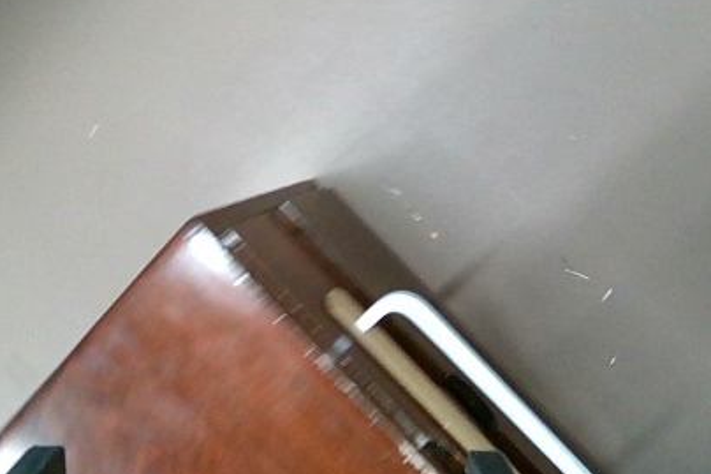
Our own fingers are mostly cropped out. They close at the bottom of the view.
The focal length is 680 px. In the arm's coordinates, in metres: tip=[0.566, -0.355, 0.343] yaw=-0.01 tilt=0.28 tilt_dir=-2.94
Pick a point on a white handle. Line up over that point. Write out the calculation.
White handle: at (405, 305)
Spot straight below the gripper: (426, 224)
Error right in the image ≈ 0.006 m, after correcting for the viewing angle (in raw pixels, the point is left of the landing spot)
Error up in the image ≈ -0.015 m
Image right, in the arm's axes = (cos(yaw), sin(yaw)) = (cos(-0.01), sin(-0.01)) = (1.000, -0.010)
Image up, in the arm's axes = (-sin(yaw), cos(yaw)) = (0.010, 1.000)
Move = error right × image right + error up × image up = 0.006 × (1.000, -0.010) + (-0.015) × (0.010, 1.000) = (0.006, -0.015) m
Goal = tip + move = (0.566, -0.355) + (0.006, -0.015) = (0.572, -0.370) m
Distance to move = √(0.006² + (-0.015)²) = 0.016 m
Lined up already (within 0.02 m)? 0.016 < 0.02, so yes
